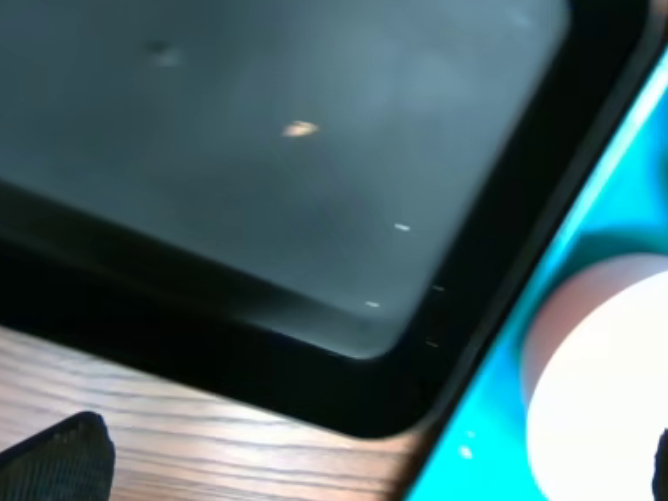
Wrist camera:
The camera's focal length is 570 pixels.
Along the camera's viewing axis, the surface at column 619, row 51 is 17.3 cm out.
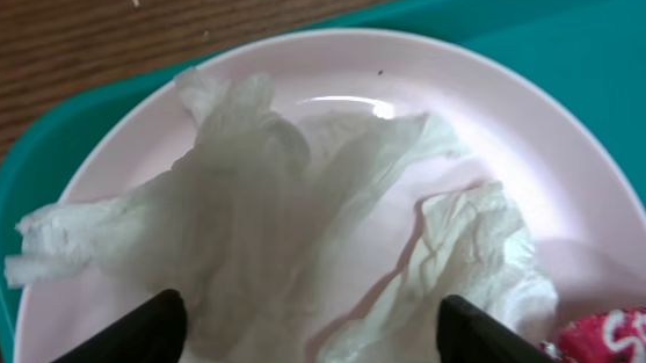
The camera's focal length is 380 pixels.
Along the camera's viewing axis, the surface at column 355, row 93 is 11.5 cm out.
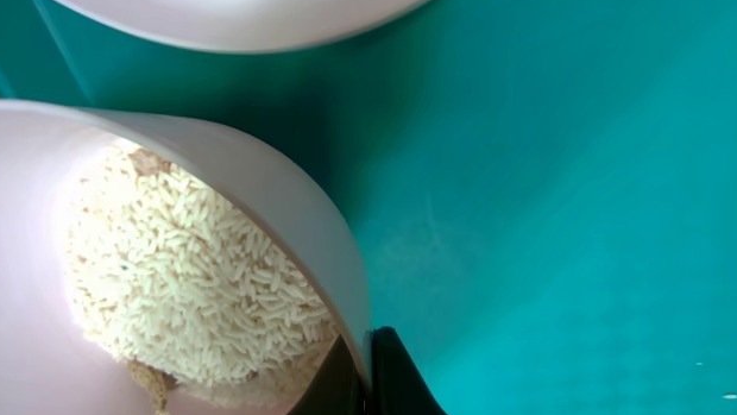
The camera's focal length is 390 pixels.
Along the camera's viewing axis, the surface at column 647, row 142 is 11.8 cm out.
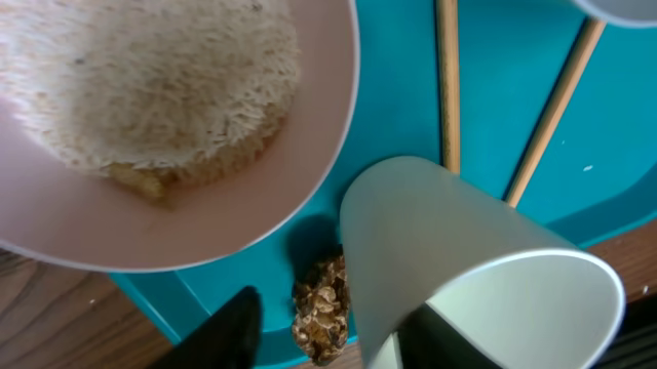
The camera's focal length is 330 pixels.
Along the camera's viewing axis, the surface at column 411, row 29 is 13.0 cm out.
